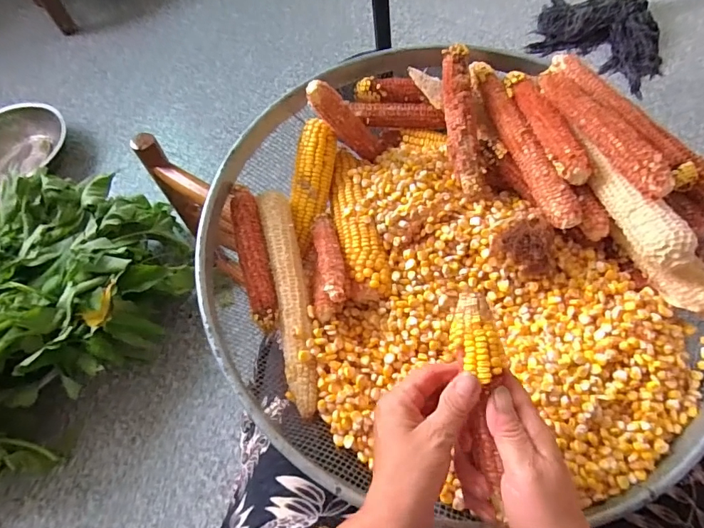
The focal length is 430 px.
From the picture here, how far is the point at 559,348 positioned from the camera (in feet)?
1.303

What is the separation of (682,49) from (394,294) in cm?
118.3

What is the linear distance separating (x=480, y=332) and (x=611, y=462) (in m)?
0.170

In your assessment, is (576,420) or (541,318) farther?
(541,318)

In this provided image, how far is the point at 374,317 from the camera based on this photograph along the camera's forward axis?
0.442 metres

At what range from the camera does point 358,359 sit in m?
0.416

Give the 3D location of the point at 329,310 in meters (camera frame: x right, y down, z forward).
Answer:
(-0.022, 0.046, 0.426)

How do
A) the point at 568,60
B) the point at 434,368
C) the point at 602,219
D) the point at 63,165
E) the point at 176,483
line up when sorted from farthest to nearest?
1. the point at 63,165
2. the point at 176,483
3. the point at 568,60
4. the point at 602,219
5. the point at 434,368

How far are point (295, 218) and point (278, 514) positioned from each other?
288mm

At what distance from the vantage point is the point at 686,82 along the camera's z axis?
1.051 meters

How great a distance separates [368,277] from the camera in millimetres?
434

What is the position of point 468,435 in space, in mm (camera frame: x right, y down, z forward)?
(81, 120, 301)

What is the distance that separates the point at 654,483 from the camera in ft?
1.074

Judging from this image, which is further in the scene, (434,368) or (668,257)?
(668,257)

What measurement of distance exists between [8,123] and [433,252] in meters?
1.121

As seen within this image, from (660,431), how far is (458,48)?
16.39 inches

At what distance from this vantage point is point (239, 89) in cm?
113.6

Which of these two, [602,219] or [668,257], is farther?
[602,219]

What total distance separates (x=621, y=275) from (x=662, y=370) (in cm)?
10.2

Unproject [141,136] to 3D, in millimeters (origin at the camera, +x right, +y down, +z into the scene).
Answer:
(-288, -174, 590)

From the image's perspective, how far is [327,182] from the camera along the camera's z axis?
487 millimetres

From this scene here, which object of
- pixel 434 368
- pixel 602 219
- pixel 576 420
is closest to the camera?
pixel 434 368

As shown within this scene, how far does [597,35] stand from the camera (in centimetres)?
111.6
